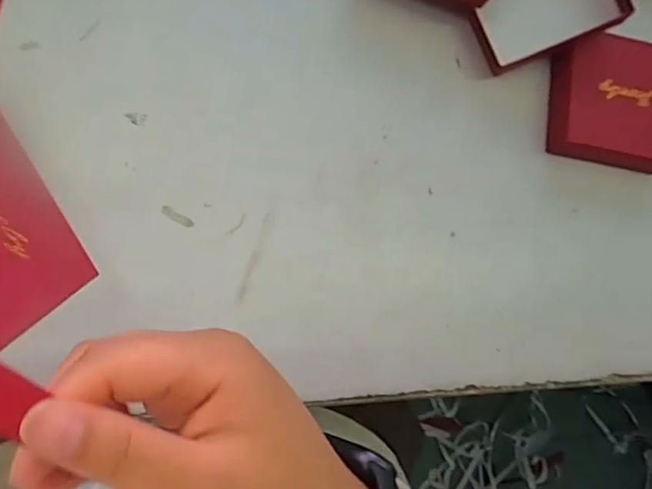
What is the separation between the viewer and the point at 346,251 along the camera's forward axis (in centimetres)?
37.8

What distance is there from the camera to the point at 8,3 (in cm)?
33.7

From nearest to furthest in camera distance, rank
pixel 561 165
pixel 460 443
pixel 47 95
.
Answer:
pixel 47 95
pixel 561 165
pixel 460 443

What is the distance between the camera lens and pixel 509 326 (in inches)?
16.16

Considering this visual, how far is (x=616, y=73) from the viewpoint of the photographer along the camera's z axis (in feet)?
1.385

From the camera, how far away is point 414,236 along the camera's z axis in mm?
396

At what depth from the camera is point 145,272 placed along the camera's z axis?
34.2 centimetres

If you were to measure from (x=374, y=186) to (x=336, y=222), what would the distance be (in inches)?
1.47

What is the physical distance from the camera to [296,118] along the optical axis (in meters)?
0.380

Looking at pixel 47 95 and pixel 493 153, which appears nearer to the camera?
pixel 47 95

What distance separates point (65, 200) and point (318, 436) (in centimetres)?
22.4

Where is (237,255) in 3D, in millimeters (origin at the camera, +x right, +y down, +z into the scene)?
(-58, 7, 360)

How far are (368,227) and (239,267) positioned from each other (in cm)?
9.1

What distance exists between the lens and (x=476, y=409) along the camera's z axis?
1197 millimetres

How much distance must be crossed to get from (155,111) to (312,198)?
0.119 m

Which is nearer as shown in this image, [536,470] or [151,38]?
[151,38]

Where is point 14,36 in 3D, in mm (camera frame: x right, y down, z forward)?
(-199, -133, 333)

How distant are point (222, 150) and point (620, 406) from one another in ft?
4.075

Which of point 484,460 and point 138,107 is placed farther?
point 484,460

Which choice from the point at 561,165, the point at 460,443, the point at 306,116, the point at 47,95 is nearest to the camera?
the point at 47,95

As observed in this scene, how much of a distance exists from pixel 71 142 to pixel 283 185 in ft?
0.454

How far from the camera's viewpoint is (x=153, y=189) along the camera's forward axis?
0.350m

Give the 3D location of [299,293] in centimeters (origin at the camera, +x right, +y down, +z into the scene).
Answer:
(-1.8, 3.1, 36.8)
